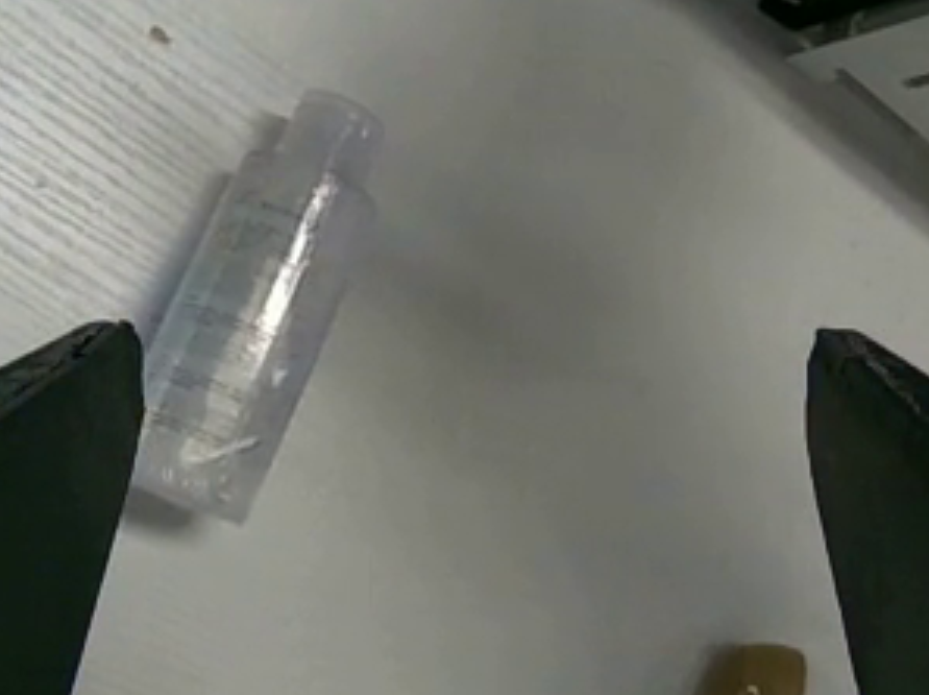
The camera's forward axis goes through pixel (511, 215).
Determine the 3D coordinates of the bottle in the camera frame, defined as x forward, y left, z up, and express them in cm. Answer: (31.1, 7.0, -3.5)
